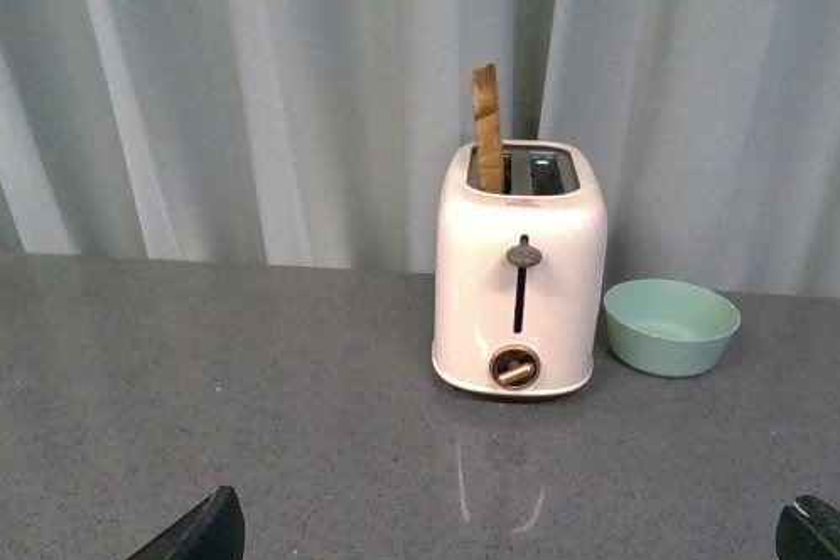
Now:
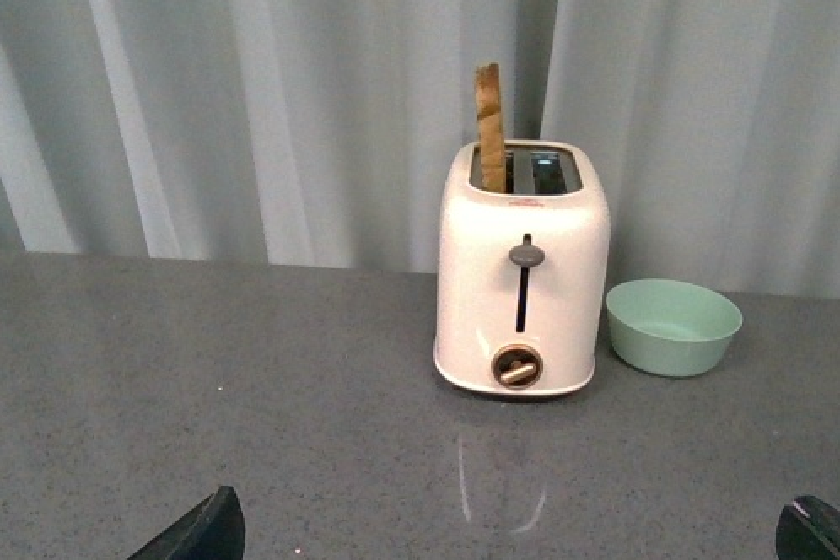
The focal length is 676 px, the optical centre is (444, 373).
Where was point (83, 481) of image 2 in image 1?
[81, 483]
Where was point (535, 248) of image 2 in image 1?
[532, 249]
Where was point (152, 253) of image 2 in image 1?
[151, 255]
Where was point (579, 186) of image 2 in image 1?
[576, 186]
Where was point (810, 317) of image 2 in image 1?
[808, 317]
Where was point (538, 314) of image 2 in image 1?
[536, 315]
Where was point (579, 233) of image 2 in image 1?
[576, 233]
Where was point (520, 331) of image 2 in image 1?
[517, 331]
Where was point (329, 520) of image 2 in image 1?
[327, 521]
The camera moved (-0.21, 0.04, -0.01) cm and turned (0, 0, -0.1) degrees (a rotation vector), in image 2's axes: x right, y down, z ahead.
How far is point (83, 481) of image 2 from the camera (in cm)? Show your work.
Match in image 1: (81, 483)
Lens distortion: small
With the camera's turn undone = (81, 483) rotated by (0, 0, 0.1) degrees = (81, 482)
Shift in x = 81 − 83 = -2 px, too small to triangulate
Depth by eye ≈ 47.0 cm
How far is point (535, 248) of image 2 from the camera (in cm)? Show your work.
Match in image 1: (532, 249)
Lens distortion: small
With the camera's turn undone = (532, 249) rotated by (0, 0, 0.1) degrees = (532, 249)
Shift in x = 532 − 535 = -3 px, too small to triangulate
Depth by eye ≈ 46.2 cm
